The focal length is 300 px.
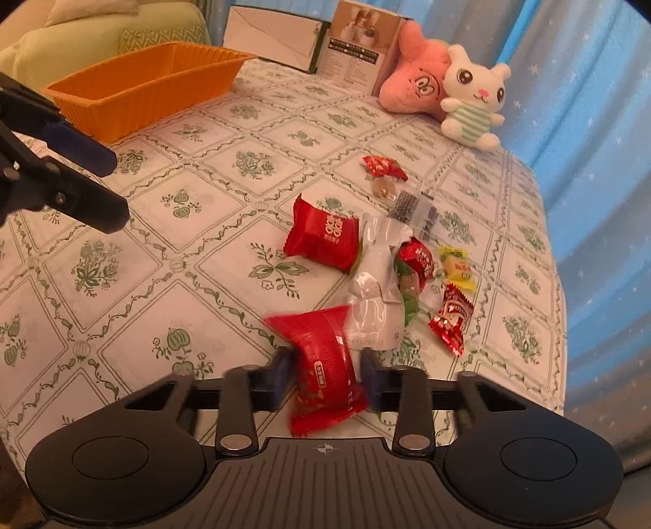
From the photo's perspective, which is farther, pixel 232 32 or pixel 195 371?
pixel 232 32

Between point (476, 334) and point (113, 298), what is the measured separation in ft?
0.873

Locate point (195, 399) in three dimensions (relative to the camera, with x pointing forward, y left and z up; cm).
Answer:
(8.1, 3.9, -3.5)

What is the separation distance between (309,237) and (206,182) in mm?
122

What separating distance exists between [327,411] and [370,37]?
61.0cm

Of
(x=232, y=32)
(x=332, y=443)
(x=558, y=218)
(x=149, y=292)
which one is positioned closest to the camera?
(x=332, y=443)

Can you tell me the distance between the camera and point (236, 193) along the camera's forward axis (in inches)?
9.81

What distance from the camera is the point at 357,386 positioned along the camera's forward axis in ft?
0.435

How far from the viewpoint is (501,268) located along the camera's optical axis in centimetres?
28.1

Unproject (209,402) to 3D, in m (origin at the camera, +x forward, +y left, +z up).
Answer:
(0.084, 0.035, -0.037)

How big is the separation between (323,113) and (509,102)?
0.472 metres

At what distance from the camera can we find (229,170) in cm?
26.7

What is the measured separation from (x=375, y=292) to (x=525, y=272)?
0.216 metres

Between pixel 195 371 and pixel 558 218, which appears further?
pixel 558 218

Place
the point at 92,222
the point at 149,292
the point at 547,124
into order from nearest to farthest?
the point at 92,222, the point at 149,292, the point at 547,124

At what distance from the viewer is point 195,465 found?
0.154 ft

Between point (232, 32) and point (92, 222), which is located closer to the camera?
point (92, 222)

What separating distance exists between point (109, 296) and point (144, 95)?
0.235 m

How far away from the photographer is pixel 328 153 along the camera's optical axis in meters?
0.326

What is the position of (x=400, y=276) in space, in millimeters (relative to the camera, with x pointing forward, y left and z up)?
(206, -53, 3)

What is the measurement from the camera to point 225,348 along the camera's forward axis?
0.167 metres

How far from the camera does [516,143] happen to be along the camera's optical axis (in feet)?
1.845

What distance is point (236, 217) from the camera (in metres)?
0.232
